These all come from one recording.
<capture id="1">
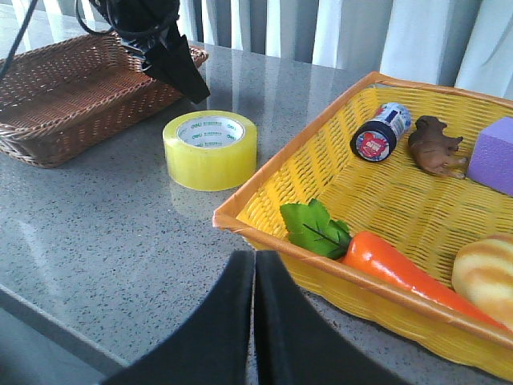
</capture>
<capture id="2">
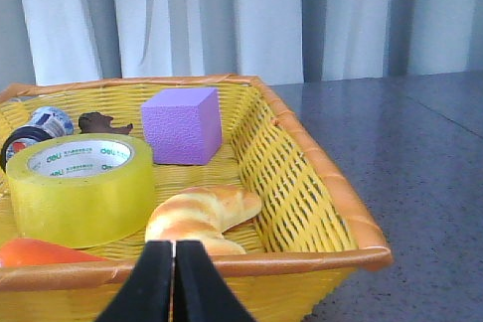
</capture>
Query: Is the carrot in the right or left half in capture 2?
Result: Left.
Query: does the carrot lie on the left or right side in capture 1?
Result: Right.
